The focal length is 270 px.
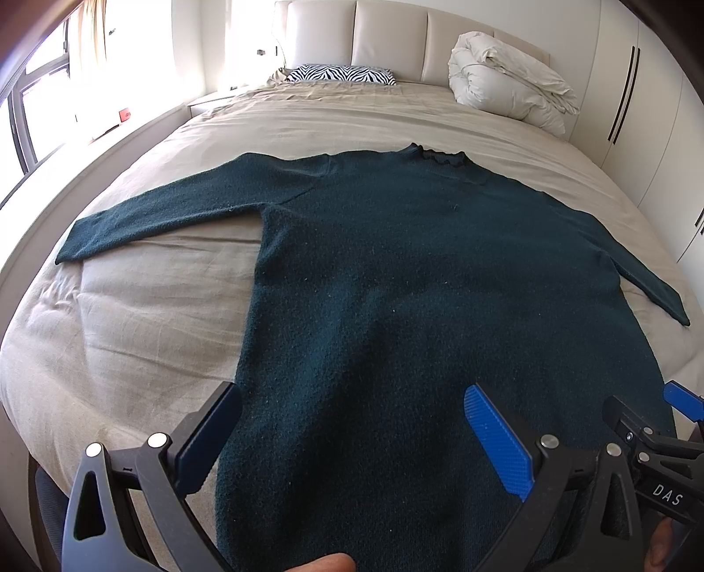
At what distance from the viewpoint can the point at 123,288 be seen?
17.8 cm

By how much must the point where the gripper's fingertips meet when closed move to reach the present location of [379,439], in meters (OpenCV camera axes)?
(0.016, 0.041, 0.005)

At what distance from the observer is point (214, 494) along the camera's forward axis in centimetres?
10.5

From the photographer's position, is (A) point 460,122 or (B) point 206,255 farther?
(A) point 460,122

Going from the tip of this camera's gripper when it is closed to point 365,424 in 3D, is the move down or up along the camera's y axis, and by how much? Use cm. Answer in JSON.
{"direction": "down", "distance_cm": 3.4}

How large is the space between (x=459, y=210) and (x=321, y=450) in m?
0.285

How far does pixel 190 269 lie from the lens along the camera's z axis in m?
0.198

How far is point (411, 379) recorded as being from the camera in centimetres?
16.0

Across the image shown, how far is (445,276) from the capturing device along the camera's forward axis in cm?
21.8

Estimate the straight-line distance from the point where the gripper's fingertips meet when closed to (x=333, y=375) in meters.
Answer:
0.027

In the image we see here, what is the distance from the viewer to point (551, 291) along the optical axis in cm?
22.1

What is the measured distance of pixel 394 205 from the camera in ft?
0.903

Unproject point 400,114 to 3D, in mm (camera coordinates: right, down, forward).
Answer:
(129, -510, 590)

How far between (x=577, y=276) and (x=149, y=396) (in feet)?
1.424

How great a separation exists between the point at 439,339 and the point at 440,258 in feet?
0.278

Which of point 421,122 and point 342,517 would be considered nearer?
point 342,517

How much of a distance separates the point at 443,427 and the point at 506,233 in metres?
0.238

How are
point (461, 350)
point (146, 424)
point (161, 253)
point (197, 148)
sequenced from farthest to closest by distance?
point (197, 148)
point (161, 253)
point (461, 350)
point (146, 424)

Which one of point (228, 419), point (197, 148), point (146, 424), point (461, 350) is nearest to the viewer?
point (228, 419)

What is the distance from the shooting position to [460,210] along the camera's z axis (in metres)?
0.286

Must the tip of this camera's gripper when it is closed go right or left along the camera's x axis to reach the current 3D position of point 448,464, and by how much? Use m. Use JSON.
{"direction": "right", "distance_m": 0.056}

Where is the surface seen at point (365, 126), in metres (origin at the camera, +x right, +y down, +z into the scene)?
(0.027, -0.363, 0.468)

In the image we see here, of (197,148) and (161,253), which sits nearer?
(161,253)

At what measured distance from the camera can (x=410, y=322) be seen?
186 mm

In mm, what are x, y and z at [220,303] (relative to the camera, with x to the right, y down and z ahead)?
(-97, 1, 181)

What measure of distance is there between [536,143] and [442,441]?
3.328 ft

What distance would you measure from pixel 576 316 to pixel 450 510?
225 mm
